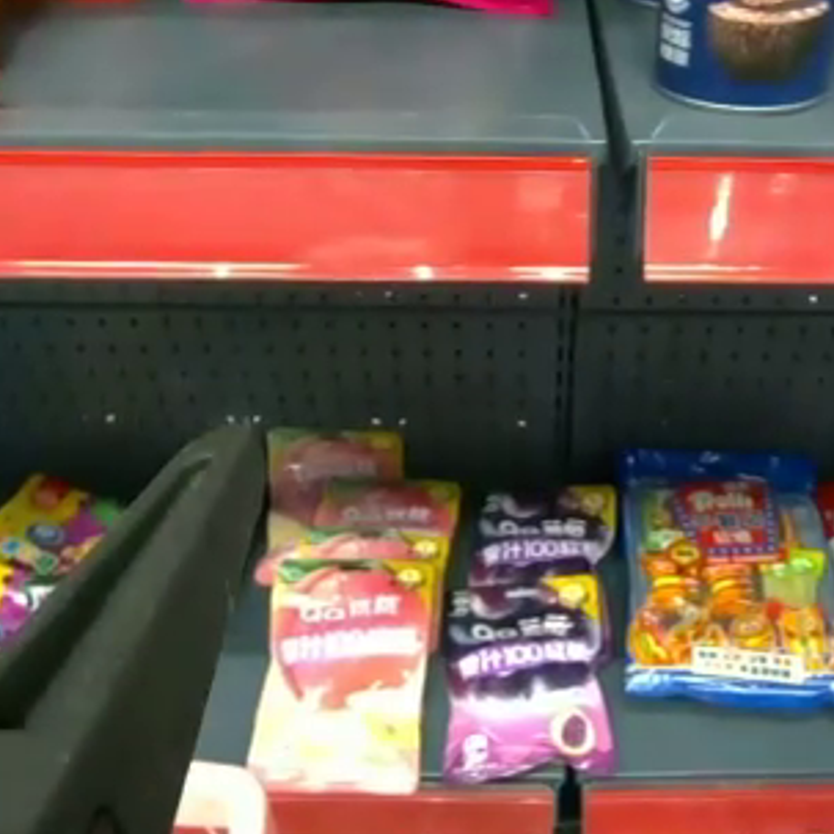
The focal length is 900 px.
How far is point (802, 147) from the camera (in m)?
0.283
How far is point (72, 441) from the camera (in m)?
0.734
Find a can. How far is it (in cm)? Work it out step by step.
Position in the image: (747, 37)
Endpoints: (659, 48), (832, 48)
Span in the image = 832 - 659 = 173 px
Real span ~ 6.0 cm
Depth = focal length * real span / span in the image = 900 * 6.0 / 173 = 31.2 cm
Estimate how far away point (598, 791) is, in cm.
57.1
